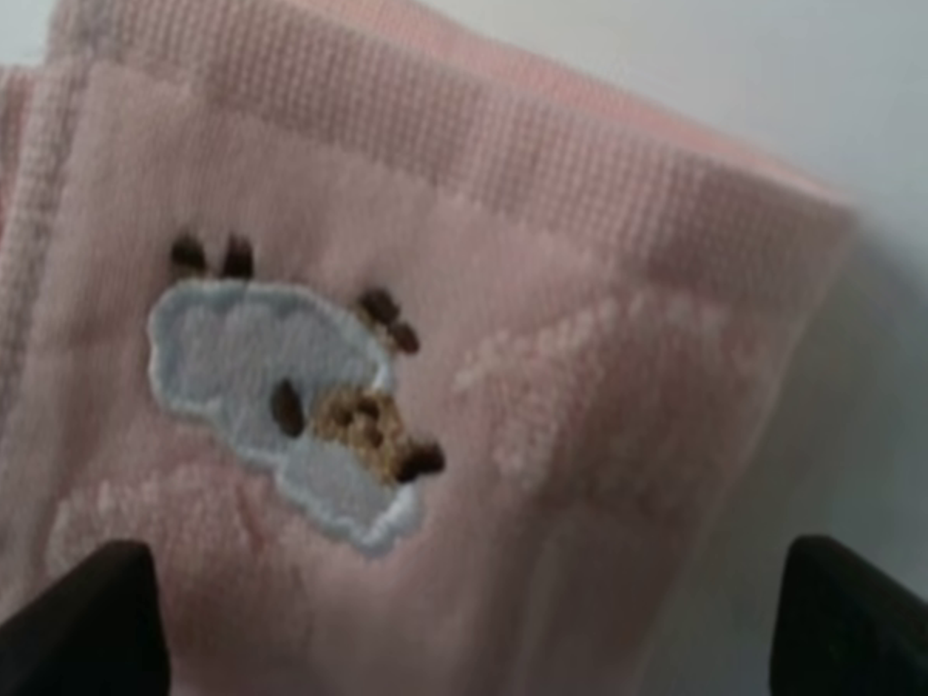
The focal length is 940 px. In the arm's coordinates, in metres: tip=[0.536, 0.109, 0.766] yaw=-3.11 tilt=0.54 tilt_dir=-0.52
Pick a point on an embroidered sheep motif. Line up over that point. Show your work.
Embroidered sheep motif: pixel (298, 408)
Spot straight below the gripper: (466, 555)
Error right in the image: about -0.021 m
Error up in the image: about 0.019 m
Image right, in the arm's axes = (cos(yaw), sin(yaw)) = (cos(-3.11), sin(-3.11)) = (-1.000, -0.032)
Image up, in the arm's axes = (-sin(yaw), cos(yaw)) = (0.032, -1.000)
Move = error right * image right + error up * image up = -0.021 * (-1.000, -0.032) + 0.019 * (0.032, -1.000) = (0.022, -0.018) m
Target = tip + move = (0.536, 0.109) + (0.022, -0.018) = (0.558, 0.091) m
Length of the move = sqrt(0.022^2 + (-0.018)^2) = 0.028 m
Lined up to begin with (within 0.02 m)? 0.028 >= 0.02, so no
